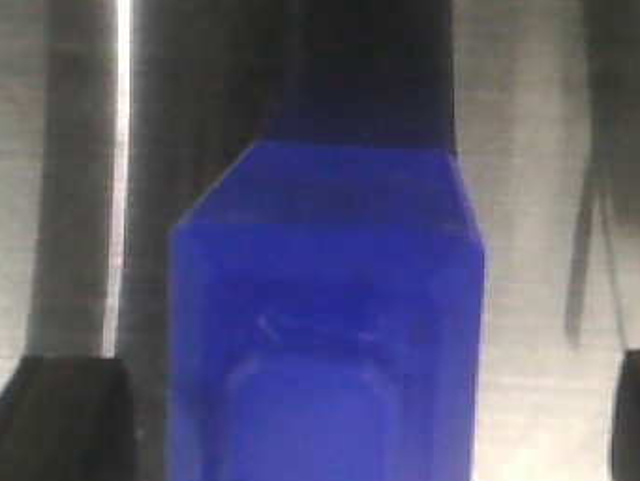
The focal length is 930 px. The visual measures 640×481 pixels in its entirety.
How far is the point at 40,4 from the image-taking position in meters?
0.199

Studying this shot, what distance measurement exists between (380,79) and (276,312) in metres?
0.084

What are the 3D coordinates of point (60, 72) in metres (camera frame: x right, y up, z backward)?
(-0.056, 0.037, -0.203)

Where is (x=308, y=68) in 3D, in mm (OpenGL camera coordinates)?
(-3, 37, -198)

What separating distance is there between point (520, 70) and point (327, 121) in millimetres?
43

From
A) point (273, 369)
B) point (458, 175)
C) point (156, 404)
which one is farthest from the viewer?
point (156, 404)

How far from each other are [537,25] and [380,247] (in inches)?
3.34

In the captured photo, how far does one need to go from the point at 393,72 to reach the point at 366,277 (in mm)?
79

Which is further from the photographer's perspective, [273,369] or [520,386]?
[520,386]

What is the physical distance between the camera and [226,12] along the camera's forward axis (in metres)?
0.196

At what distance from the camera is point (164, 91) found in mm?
202

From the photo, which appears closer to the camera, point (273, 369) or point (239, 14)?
point (273, 369)

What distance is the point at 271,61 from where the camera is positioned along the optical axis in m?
0.198

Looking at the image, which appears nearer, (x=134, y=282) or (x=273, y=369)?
(x=273, y=369)

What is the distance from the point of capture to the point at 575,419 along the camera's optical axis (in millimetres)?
212

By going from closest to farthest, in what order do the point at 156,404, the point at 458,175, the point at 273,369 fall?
1. the point at 273,369
2. the point at 458,175
3. the point at 156,404

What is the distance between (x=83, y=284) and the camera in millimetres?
215

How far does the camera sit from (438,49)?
0.194 meters

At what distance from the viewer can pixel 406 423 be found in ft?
0.418

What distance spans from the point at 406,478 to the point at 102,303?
0.108 metres

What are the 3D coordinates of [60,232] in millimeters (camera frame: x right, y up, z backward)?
(-58, 2, -212)

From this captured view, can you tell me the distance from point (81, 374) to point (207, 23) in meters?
0.110

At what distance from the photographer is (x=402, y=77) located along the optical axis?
0.196 metres
